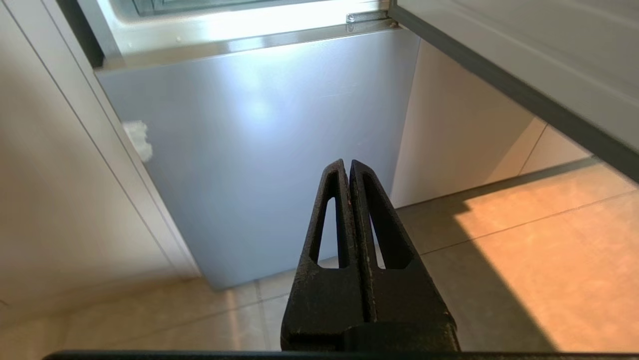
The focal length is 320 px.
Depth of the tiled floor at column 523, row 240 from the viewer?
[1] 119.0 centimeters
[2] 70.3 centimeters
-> 1
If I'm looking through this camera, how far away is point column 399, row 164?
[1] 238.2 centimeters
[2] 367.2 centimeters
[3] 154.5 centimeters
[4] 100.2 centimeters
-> 4
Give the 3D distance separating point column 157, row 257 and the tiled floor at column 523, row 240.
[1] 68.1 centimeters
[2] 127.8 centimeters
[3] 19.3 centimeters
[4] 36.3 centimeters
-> 2
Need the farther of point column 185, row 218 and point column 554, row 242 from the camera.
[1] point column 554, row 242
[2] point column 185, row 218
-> 1
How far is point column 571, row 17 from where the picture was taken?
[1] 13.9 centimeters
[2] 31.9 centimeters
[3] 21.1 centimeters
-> 2
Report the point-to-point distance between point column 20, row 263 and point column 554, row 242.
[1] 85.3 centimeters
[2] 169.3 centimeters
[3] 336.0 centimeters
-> 2
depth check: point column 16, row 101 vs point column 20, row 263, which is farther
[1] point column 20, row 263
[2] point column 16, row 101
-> 1
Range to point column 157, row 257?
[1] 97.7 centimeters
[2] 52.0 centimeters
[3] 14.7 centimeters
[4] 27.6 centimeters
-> 1
